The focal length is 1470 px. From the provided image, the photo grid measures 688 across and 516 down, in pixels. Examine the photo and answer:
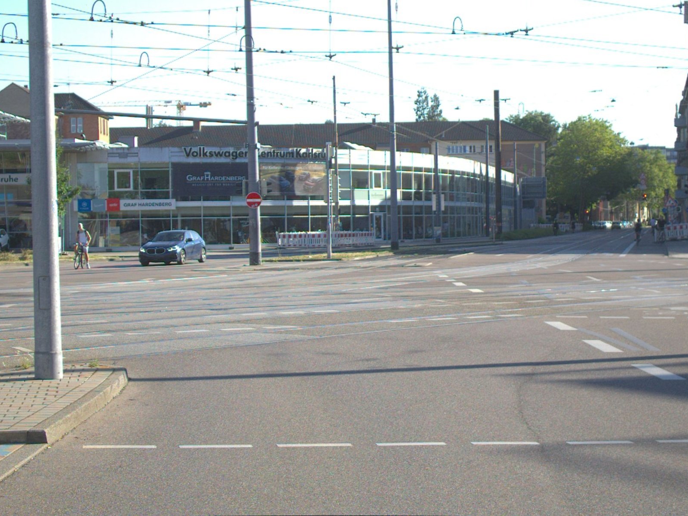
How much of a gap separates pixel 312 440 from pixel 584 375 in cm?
563

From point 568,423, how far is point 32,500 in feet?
16.9

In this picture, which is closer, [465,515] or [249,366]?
[465,515]

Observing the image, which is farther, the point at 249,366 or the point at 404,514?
the point at 249,366

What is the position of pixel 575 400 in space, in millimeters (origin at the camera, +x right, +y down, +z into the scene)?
(2134, 1303, 13626)

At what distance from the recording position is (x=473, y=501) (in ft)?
28.0

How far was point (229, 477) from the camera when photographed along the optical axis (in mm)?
9311

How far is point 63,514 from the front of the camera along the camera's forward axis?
7.90 meters

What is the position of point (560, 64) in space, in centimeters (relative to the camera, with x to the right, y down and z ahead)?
(614, -545, 4182)

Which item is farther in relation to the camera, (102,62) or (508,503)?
(102,62)

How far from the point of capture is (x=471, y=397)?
13.8m

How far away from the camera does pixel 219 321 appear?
78.0 ft

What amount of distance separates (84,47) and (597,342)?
1490 cm

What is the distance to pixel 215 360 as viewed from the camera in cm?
1684

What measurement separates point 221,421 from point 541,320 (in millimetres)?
12035

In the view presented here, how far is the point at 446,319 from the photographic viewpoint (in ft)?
76.1

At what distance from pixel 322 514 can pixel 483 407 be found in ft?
17.4

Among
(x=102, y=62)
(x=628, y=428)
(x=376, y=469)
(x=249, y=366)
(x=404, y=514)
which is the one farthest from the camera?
(x=102, y=62)

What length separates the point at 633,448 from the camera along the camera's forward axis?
10.7 meters

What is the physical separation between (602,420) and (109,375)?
15.7 feet

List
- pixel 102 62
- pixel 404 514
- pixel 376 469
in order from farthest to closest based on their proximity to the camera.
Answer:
pixel 102 62 > pixel 376 469 > pixel 404 514

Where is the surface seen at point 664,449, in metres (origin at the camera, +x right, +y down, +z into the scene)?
(2.31, 1.37, 10.66)

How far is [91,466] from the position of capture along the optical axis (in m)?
9.49
